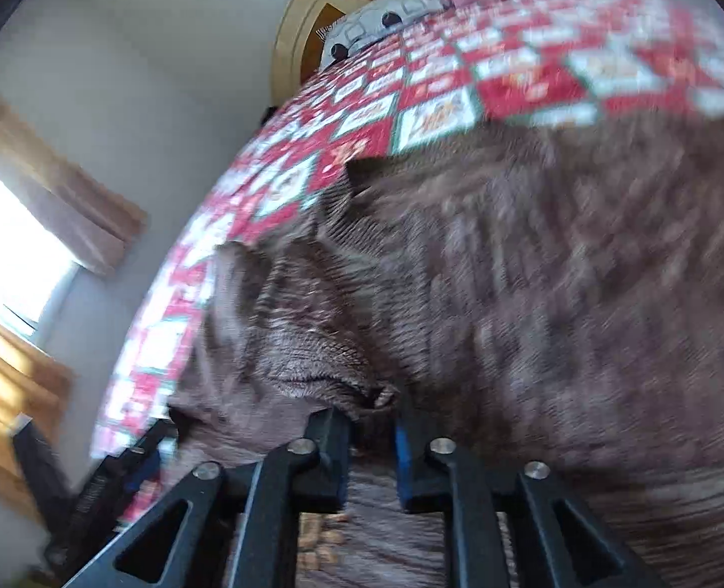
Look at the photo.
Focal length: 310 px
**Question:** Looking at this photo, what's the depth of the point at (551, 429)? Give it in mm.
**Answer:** about 78 mm

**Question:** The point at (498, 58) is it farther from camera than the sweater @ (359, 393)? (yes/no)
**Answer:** yes

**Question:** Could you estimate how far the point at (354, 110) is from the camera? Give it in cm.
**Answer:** about 38.9 cm

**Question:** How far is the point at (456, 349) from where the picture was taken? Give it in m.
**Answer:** about 0.119 m

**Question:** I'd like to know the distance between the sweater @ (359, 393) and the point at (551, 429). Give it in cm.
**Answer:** about 6.9 cm

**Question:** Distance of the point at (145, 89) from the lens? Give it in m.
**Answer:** about 1.248 m

